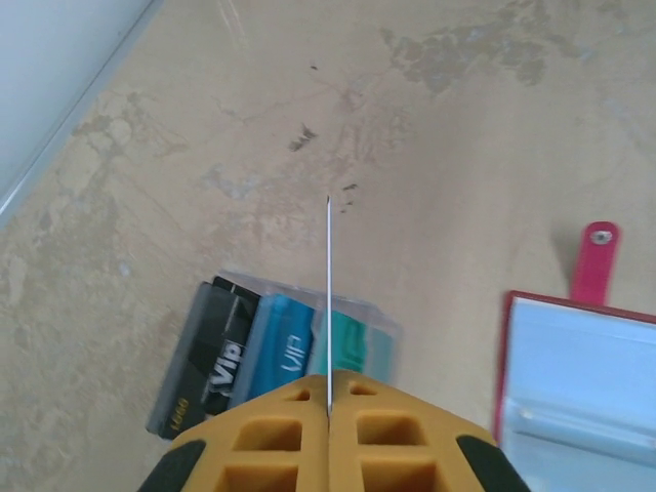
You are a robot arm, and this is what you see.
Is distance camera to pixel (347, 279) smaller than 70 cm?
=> yes
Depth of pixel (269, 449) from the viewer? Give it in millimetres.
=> 72 mm
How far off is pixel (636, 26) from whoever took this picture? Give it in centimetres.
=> 37.9 cm
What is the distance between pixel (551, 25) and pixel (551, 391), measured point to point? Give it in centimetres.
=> 35.8 cm
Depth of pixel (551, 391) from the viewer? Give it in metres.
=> 0.245 m
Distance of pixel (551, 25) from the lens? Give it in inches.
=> 15.7 in
